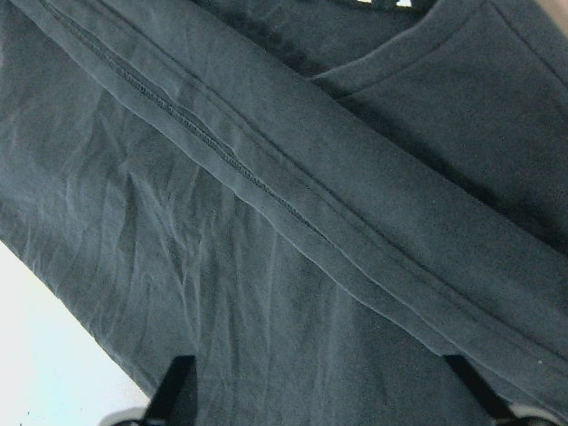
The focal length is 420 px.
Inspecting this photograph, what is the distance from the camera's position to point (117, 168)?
305 millimetres

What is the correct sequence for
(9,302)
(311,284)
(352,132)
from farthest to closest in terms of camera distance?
(9,302) > (311,284) > (352,132)

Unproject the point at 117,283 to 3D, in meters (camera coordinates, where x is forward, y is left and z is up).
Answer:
(0.324, 0.129, -0.055)

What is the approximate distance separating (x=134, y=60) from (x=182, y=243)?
0.421ft

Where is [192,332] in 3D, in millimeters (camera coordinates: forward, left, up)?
(299, 65, -85)

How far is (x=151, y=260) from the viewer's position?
303mm

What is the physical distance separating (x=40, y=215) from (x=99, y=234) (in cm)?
7.4

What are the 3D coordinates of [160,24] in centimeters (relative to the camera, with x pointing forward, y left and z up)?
(26.8, 7.9, 12.1)

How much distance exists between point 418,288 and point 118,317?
0.239 metres

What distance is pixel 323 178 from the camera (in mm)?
220

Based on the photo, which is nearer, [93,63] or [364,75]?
[364,75]

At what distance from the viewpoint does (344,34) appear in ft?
0.715

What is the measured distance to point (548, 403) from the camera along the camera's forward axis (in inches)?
7.26

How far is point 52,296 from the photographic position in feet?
1.239

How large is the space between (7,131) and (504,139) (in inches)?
14.89

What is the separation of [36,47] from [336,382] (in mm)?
342

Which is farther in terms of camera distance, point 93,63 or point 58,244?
point 58,244

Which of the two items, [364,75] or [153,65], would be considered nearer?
[364,75]

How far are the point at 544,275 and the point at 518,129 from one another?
65 millimetres

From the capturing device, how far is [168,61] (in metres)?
0.267

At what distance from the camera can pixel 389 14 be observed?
20.5 centimetres

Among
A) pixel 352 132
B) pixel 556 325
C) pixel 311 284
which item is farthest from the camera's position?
pixel 311 284

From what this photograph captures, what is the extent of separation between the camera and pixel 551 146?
0.182 meters
